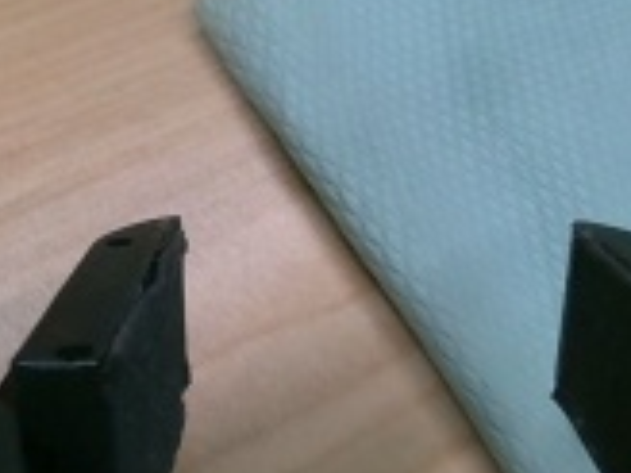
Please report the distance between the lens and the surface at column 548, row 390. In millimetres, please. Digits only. 129
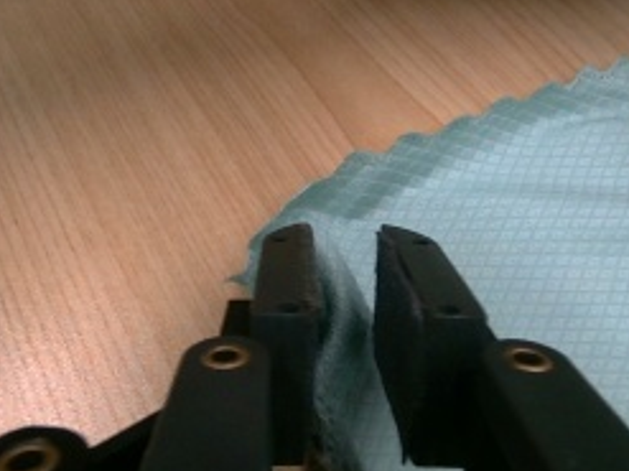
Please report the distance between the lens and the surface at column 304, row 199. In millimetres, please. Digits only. 109
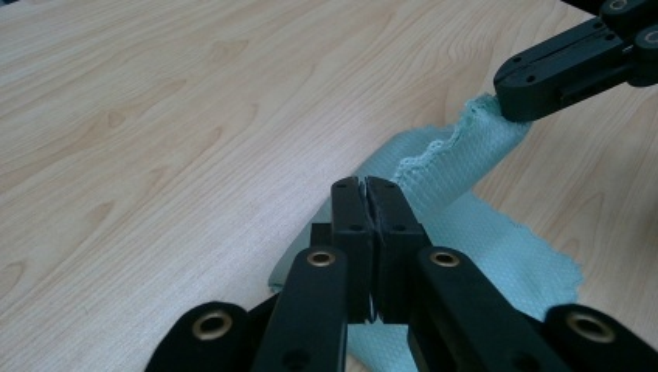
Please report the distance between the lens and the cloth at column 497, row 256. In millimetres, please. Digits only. 200
